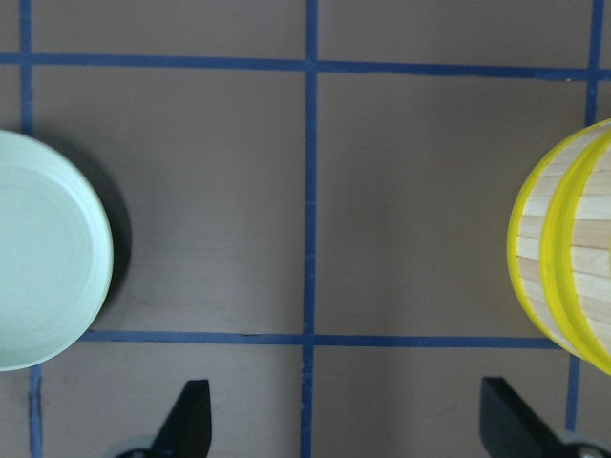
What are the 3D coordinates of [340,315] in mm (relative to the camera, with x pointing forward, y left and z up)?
(392, -27, -77)

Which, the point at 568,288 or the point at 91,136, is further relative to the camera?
the point at 91,136

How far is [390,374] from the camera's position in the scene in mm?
396

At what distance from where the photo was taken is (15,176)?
37.5 centimetres

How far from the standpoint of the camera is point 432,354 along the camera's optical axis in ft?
1.298

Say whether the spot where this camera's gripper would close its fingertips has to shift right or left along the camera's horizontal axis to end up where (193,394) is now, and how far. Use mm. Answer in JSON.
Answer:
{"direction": "left", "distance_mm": 47}

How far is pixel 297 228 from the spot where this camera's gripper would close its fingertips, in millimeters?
234

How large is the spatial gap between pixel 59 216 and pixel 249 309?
0.596ft

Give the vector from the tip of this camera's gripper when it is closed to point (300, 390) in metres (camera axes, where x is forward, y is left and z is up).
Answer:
(0.235, 0.020, -0.087)

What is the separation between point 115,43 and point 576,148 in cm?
38.7

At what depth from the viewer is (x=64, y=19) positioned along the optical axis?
1.215 ft

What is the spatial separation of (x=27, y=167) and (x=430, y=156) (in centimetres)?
34.4

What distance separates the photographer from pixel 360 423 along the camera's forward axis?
39.9cm

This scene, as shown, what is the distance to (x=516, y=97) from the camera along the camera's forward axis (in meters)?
0.382

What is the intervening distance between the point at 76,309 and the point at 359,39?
0.335 metres

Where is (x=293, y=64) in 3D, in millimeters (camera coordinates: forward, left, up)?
(377, 14, 140)

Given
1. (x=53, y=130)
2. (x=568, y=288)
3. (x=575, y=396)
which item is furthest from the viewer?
(x=575, y=396)

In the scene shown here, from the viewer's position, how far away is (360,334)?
1.291ft

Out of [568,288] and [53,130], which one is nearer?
[568,288]

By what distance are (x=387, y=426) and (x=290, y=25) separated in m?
0.363

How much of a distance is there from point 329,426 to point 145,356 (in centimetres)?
17.6

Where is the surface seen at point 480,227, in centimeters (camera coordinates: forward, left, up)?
(38.9, -15.1, 0.1)

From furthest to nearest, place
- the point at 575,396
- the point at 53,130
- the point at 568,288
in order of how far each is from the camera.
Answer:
1. the point at 575,396
2. the point at 53,130
3. the point at 568,288

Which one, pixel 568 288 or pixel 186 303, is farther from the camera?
pixel 186 303

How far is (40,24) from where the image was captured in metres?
0.370

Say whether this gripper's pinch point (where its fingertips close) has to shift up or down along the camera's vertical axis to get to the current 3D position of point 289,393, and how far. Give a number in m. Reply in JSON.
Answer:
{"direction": "down", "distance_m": 0.090}

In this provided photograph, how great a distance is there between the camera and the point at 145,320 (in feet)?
1.275
